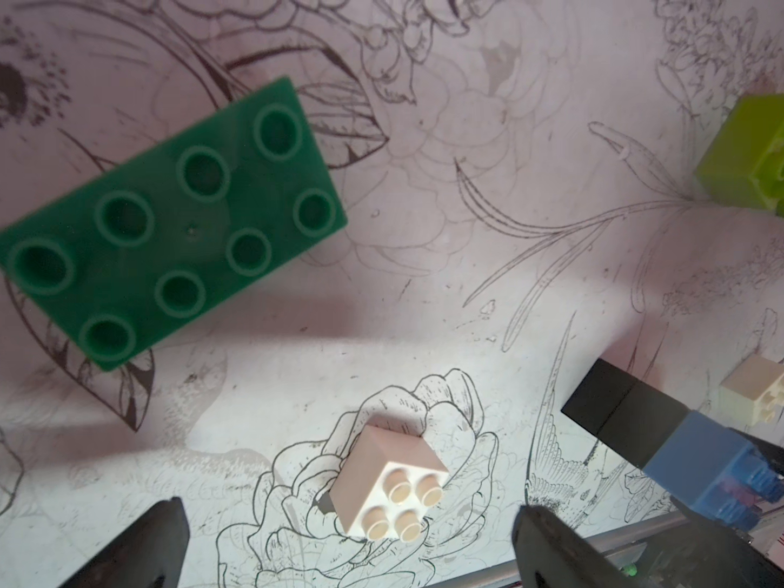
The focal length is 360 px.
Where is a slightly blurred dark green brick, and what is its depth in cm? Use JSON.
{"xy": [165, 225], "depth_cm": 7.0}
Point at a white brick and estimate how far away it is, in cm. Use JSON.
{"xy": [388, 483], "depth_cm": 12.5}
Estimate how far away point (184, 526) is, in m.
0.096
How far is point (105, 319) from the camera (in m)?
0.070
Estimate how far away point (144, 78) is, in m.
0.078
